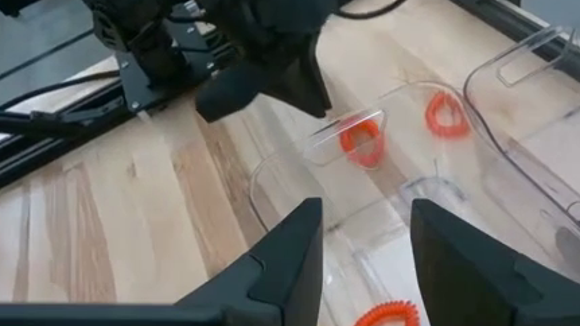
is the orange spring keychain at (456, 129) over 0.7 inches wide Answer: yes
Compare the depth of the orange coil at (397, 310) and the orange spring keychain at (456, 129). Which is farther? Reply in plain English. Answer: The orange spring keychain is the farther one.
